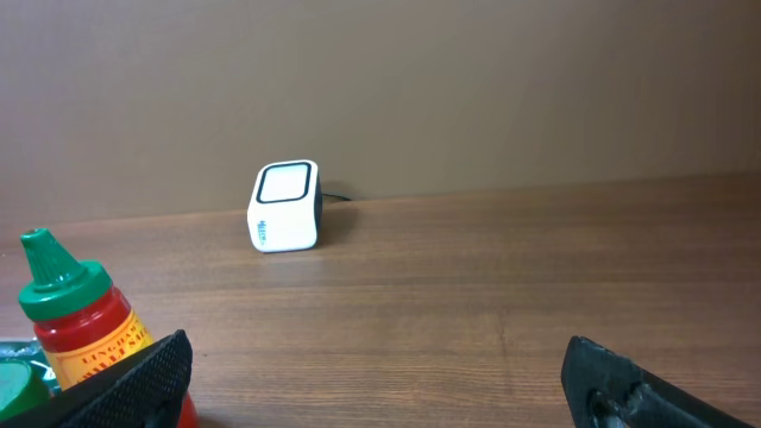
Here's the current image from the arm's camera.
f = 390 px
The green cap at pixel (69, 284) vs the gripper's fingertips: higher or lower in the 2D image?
higher
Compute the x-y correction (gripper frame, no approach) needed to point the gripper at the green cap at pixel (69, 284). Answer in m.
left: 0.165 / down: 0.049
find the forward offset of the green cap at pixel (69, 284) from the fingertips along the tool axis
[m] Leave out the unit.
0.097
